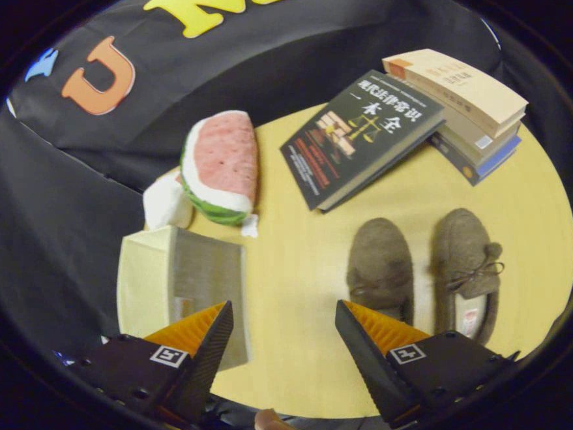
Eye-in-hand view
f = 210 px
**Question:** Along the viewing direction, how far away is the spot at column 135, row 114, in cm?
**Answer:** I'd estimate 47.2cm.

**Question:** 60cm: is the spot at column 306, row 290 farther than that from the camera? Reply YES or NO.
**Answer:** NO

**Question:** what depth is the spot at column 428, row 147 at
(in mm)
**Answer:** Maybe 300mm.

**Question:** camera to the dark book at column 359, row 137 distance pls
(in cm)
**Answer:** About 27.7cm.

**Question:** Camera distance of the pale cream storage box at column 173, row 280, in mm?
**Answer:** About 225mm.

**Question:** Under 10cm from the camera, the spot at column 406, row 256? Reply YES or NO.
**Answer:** NO

